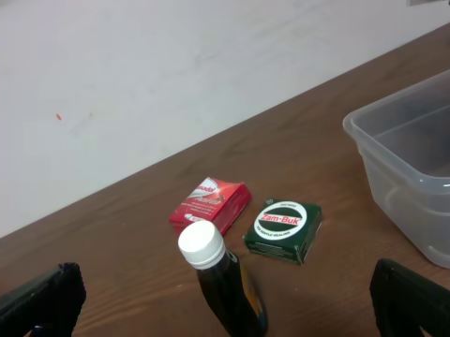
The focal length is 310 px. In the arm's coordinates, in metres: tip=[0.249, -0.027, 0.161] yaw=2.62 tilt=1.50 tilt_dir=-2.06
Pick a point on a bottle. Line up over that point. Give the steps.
Bottle: pixel (232, 299)
Going straight down, the gripper lands: below the picture
Gap right in the picture ~ -0.035 m
Gap up in the picture ~ 0.079 m
Picture right, in the arm's axes = (cos(yaw), sin(yaw)) = (cos(2.62), sin(2.62)) = (-0.867, 0.498)
Picture up, in the arm's axes = (-sin(yaw), cos(yaw)) = (-0.498, -0.867)
Move = gap right * picture right + gap up * picture up = -0.035 * (-0.867, 0.498) + 0.079 * (-0.498, -0.867) = (-0.009, -0.086) m
Goal = tip + move = (0.249, -0.027) + (-0.009, -0.086) = (0.240, -0.113) m
Distance to move = sqrt((-0.009)**2 + (-0.086)**2) = 0.086 m
Lined up already (within 0.02 m)? 0.086 >= 0.02, so no
